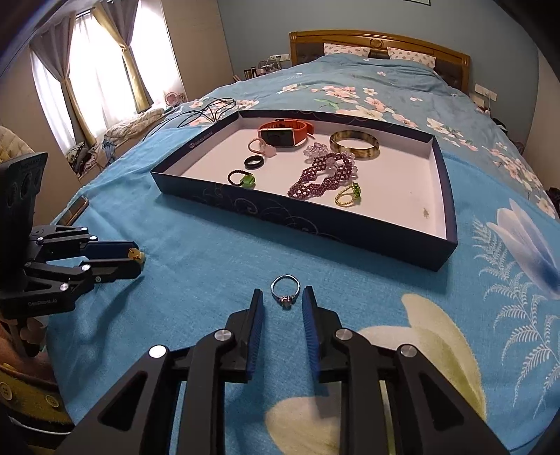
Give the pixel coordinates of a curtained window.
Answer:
[105,69]

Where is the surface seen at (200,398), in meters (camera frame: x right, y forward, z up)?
(-0.023, 0.046, -0.045)

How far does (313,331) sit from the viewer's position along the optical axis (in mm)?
84

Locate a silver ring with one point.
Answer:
(285, 291)

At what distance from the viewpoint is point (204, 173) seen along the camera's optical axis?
9.42 inches

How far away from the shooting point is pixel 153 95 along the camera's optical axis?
171.8 centimetres

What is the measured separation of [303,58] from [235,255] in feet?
7.844

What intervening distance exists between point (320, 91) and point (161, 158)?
0.522 meters

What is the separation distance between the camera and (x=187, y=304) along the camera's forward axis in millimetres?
136

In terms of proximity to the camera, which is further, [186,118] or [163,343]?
[186,118]

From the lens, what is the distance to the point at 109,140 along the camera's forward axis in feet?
4.548

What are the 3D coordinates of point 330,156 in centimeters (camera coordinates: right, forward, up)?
(4.8, 19.4, 8.4)

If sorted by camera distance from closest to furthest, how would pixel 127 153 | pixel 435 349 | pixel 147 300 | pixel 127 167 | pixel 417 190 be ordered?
pixel 435 349, pixel 147 300, pixel 417 190, pixel 127 167, pixel 127 153

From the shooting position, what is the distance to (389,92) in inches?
27.41

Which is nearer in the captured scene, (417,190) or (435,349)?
(435,349)

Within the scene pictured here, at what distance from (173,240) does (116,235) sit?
95 millimetres

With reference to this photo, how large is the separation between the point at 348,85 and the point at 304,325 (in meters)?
0.878

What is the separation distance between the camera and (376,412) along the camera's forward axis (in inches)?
1.61

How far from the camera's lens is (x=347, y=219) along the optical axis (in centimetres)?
13.0
